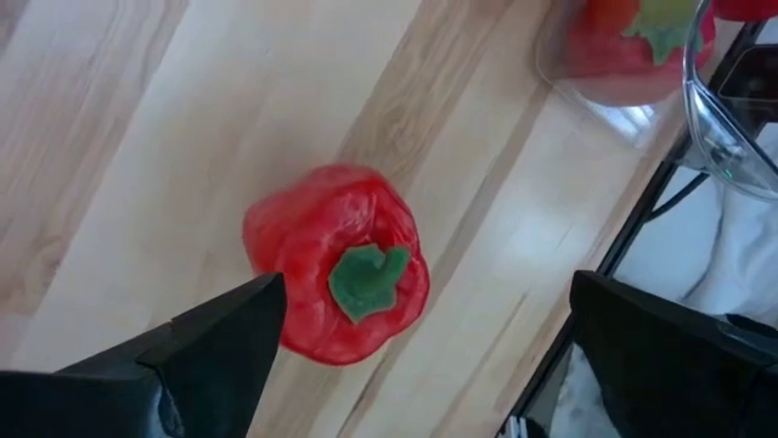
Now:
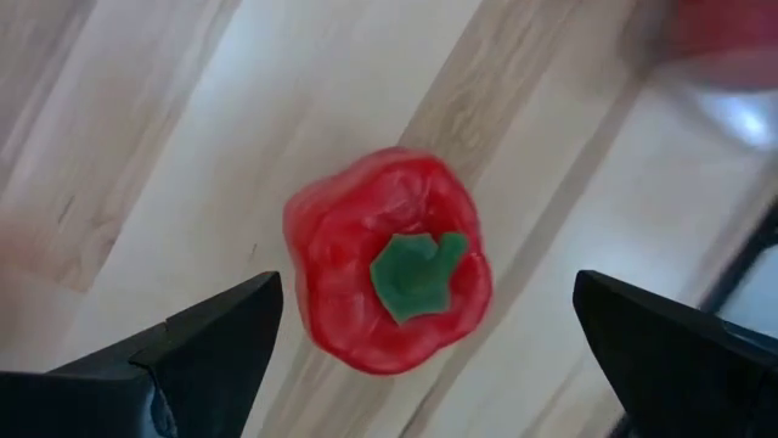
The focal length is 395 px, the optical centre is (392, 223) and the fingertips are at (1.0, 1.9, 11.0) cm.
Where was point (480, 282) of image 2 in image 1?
[420, 282]
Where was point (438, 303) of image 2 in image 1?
[386, 302]
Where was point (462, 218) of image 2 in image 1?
[403, 228]
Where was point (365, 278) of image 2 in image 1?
[324, 287]
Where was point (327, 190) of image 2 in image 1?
[285, 210]
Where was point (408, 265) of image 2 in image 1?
[360, 273]
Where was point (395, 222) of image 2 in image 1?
[348, 237]
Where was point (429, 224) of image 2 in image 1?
[376, 236]
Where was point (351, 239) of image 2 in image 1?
[312, 255]
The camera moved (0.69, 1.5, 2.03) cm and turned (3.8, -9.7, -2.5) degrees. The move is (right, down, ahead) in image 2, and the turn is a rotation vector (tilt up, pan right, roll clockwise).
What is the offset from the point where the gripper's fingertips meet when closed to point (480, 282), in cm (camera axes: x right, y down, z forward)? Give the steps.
In image 1: (420, 282)
Lens distortion: small
Without the rotation = (420, 282) rotated by (-3.8, 9.7, 2.5) degrees = (486, 314)
Parallax in y = 314 − 282 = 32 px
Pixels from centre = 314 − 223 = 91 px
Depth = (focal length × move down − pixels from centre × move ahead) / parallax = (395 × 1.5 − 91 × 2.03) / 32 = (592.5 − 184.73) / 32 = 407.77 / 32 = 12.7 cm
Right of the camera = (x − centre x) × depth / focal length = (480 − 392) × 12.7 / 395 = 2.8 cm
Down from the camera = (y − centre y) × depth / focal length = (282 − 223) × 12.7 / 395 = 1.9 cm
Offset = (right, down, depth) − fingertips = (2.8, 1.9, 12.7) − (1.0, 1.9, 11.0) = (1.8, 0.0, 1.7) cm
Is that point where the fingertips would close? no
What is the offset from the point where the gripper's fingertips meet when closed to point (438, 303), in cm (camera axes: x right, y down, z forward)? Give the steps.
In image 1: (386, 302)
Lens distortion: small
Without the rotation = (386, 302) rotated by (-3.8, 9.7, 2.5) degrees = (450, 332)
Parallax in y = 332 − 303 = 29 px
Pixels from centre = 332 − 223 = 109 px
Depth = (focal length × move down − pixels from centre × move ahead) / parallax = (395 × 1.5 − 109 × 2.03) / 29 = (592.5 − 221.27) / 29 = 371.23 / 29 = 12.8 cm
Right of the camera = (x − centre x) × depth / focal length = (438 − 392) × 12.8 / 395 = 1.5 cm
Down from the camera = (y − centre y) × depth / focal length = (303 − 223) × 12.8 / 395 = 2.6 cm
Offset = (right, down, depth) − fingertips = (1.5, 2.6, 12.8) − (1.0, 1.9, 11.0) = (0.5, 0.7, 1.8) cm
Is that point where the fingertips would close? maybe
